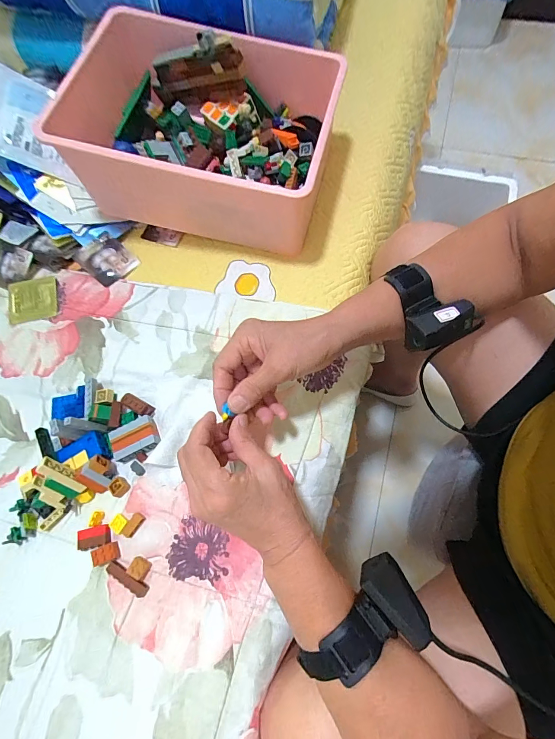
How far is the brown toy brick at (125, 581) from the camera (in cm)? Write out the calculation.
Edges: (108, 564), (146, 594)
Real size: about 4.9 cm
Apparent size = sqrt((146 - 108)^2 + (594 - 564)^2) = 48 px
Focal length: about 340 px
Distance from the camera = focal length * real size / apparent size = 340 * 4.9 / 48 = 34.7 cm
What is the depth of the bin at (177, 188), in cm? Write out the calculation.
Edges: (36, 123), (320, 184)
Real size: about 38.2 cm
Apparent size = sqrt((320 - 36)^2 + (184 - 123)^2) = 290 px
Distance from the camera = focal length * real size / apparent size = 340 * 38.2 / 290 = 44.8 cm
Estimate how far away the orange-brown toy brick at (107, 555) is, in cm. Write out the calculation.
Edges: (91, 560), (119, 548)
Real size: about 3.1 cm
Apparent size = sqrt((119 - 91)^2 + (560 - 548)^2) = 30 px
Distance from the camera = focal length * real size / apparent size = 340 * 3.1 / 30 = 35.1 cm
